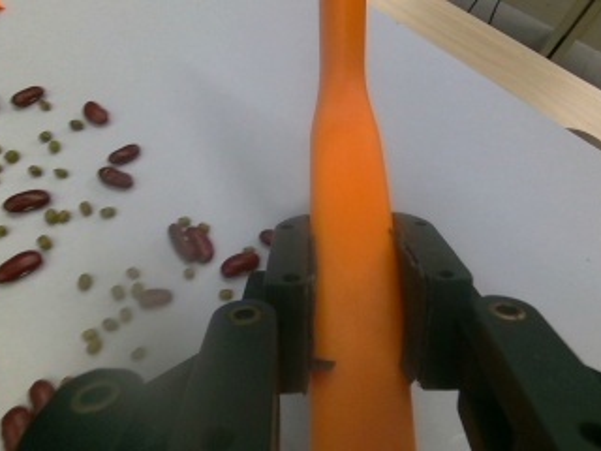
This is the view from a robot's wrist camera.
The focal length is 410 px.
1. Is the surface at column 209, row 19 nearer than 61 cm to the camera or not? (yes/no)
Yes.
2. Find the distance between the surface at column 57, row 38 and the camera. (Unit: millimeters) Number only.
222
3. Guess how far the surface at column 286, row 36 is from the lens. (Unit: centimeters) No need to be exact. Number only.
25
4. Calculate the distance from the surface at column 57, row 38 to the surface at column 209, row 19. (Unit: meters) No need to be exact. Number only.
0.08
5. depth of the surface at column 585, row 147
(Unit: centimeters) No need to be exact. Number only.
24
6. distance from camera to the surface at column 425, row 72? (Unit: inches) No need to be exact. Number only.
10
